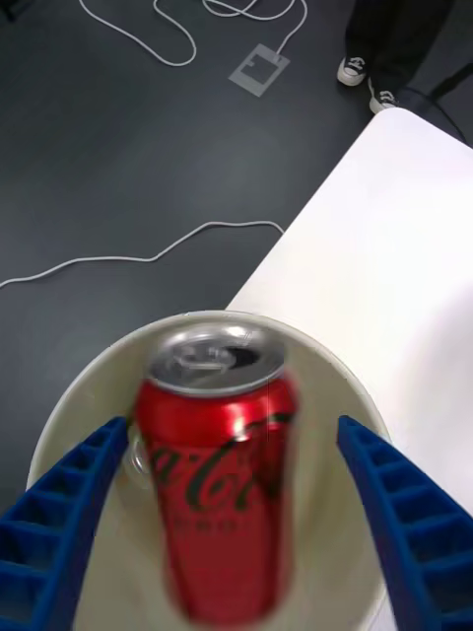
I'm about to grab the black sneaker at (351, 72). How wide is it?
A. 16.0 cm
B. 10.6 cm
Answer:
B
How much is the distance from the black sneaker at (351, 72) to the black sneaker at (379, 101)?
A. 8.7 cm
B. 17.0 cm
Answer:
B
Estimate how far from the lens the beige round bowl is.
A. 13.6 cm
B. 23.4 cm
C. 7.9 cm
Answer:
B
